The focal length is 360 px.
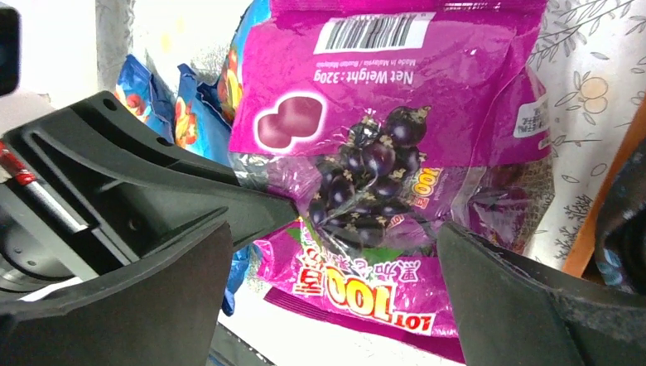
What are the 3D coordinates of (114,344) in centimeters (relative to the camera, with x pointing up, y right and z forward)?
(-3.2, -4.2, 7.2)

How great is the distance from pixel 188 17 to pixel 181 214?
289 millimetres

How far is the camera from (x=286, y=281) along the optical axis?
0.650 feet

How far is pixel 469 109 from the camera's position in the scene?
12.4 centimetres

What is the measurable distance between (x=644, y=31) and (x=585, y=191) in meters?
0.071

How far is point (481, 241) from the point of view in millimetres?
111

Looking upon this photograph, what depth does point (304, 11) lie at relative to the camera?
0.540ft

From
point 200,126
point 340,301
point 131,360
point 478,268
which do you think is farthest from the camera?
point 200,126

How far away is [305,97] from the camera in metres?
0.149

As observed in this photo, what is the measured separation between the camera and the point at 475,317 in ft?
0.350

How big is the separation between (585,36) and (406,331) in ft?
0.525

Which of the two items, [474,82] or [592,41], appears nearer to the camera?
[474,82]

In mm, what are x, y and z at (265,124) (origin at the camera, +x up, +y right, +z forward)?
(26, -25, 160)

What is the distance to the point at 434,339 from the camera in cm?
16.5

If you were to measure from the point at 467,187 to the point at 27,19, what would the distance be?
0.838 meters

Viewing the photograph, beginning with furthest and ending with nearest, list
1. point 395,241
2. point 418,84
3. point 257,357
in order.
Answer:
point 257,357, point 395,241, point 418,84

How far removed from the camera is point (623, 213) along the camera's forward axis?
4.15 inches

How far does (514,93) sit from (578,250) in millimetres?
64

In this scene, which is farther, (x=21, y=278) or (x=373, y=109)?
(x=21, y=278)

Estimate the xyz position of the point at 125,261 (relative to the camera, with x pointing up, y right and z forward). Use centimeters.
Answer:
(-3.8, -9.5, 17.5)

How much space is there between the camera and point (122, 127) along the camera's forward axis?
189 millimetres

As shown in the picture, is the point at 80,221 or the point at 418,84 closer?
the point at 418,84

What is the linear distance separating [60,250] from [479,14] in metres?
0.204
